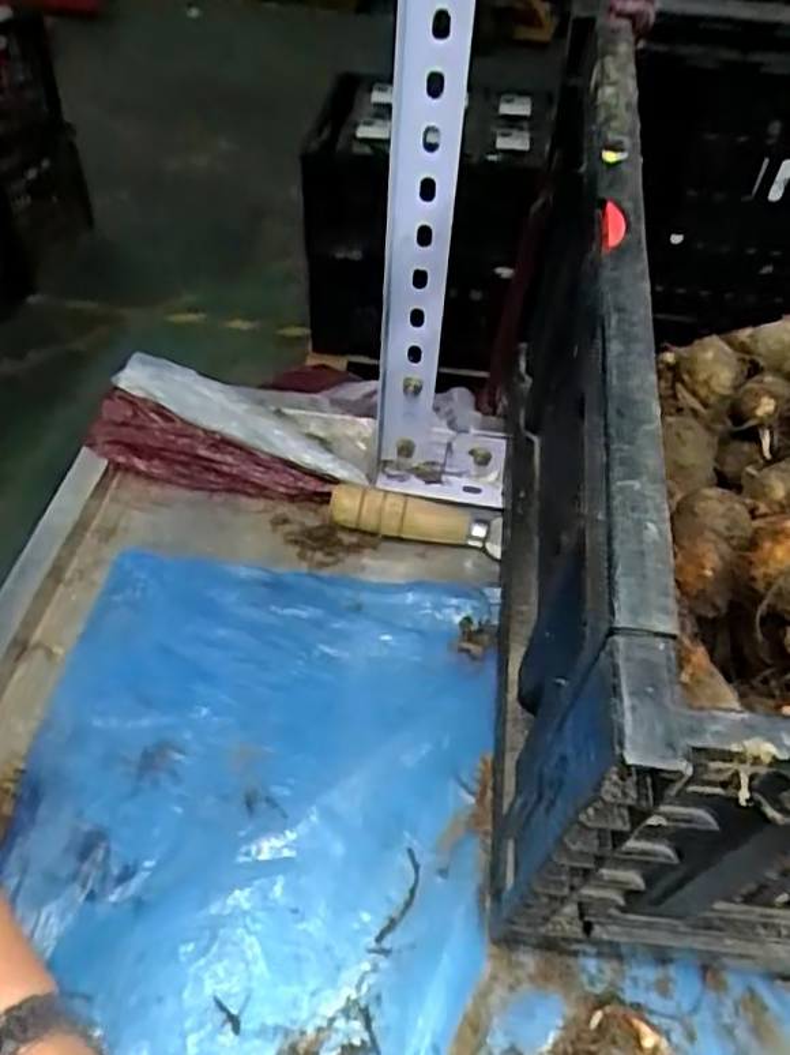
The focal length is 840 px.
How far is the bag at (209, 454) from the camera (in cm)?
56.0
